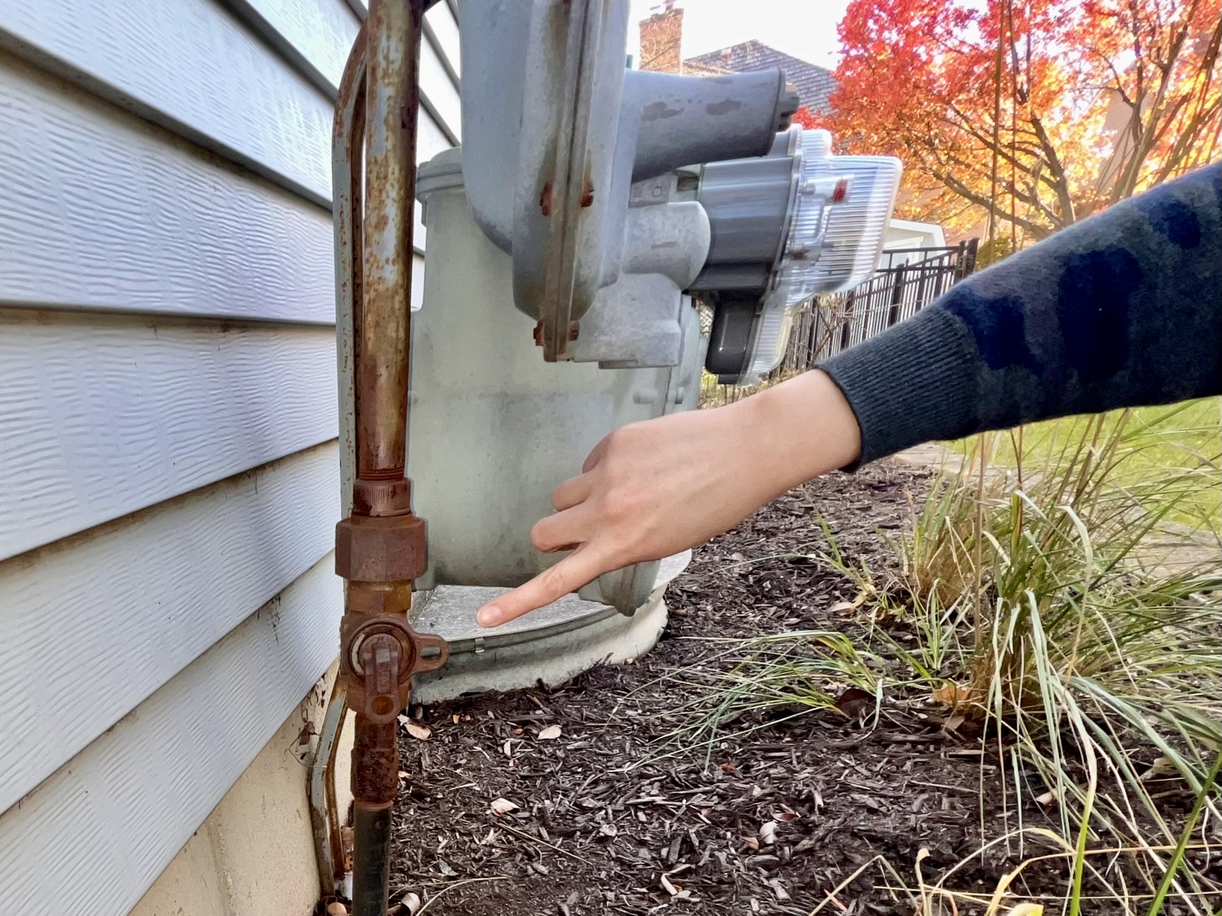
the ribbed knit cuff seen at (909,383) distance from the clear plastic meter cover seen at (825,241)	12.8 cm
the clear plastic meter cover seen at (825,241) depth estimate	48.4 cm
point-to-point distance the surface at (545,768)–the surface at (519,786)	3.0 cm
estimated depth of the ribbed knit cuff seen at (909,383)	39.4 cm
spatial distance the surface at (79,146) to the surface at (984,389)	41.6 cm
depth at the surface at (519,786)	69.1 cm
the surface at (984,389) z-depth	39.4 cm
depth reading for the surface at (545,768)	71.2 cm
